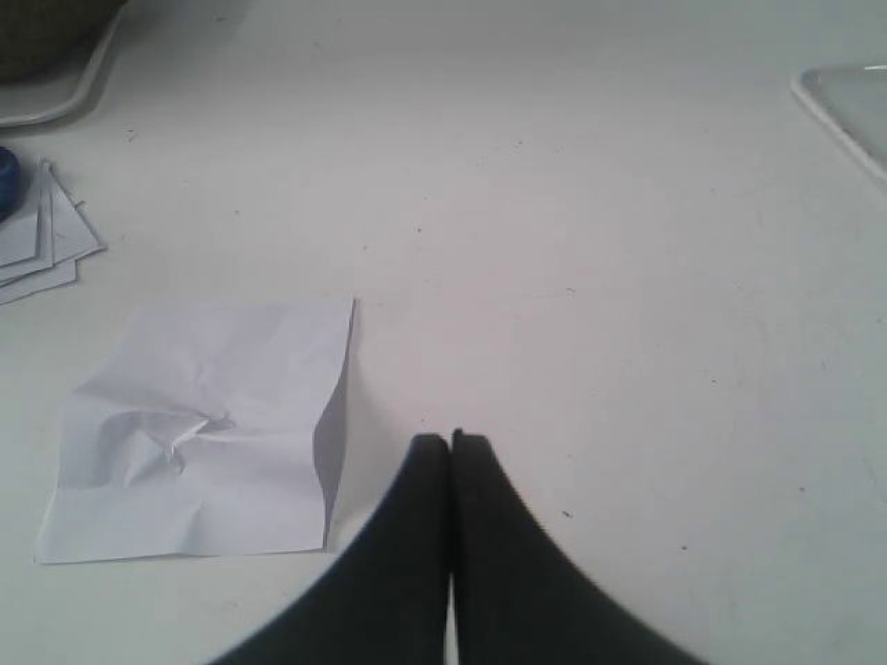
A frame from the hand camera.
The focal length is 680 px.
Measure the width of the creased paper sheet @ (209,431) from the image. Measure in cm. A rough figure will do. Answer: 11 centimetres
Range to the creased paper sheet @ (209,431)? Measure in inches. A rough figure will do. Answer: 11 inches
